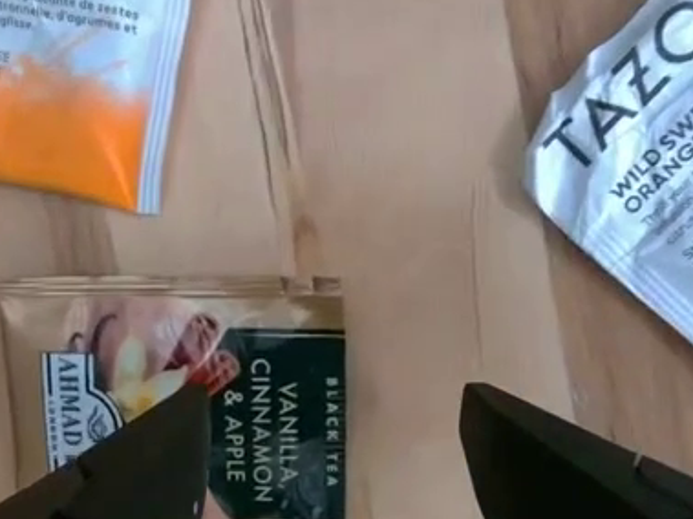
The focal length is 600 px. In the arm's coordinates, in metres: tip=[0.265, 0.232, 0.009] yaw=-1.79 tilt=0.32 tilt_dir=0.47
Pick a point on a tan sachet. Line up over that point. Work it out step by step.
Tan sachet: pixel (119, 337)
Spot straight below the gripper: (358, 387)
Error right in the image: about -0.051 m
Error up in the image: about 0.009 m
Image right, in the arm's axes = (cos(yaw), sin(yaw)) = (cos(-1.79), sin(-1.79)) = (-0.217, -0.976)
Image up, in the arm's axes = (-sin(yaw), cos(yaw)) = (0.976, -0.217)
Move = error right * image right + error up * image up = -0.051 * (-0.217, -0.976) + 0.009 * (0.976, -0.217) = (0.020, 0.048) m
Goal = tip + move = (0.265, 0.232) + (0.020, 0.048) = (0.285, 0.280) m
Distance to move = sqrt(0.020^2 + 0.048^2) = 0.052 m
Lined up before moving (within 0.02 m)? 0.052 >= 0.02, so no
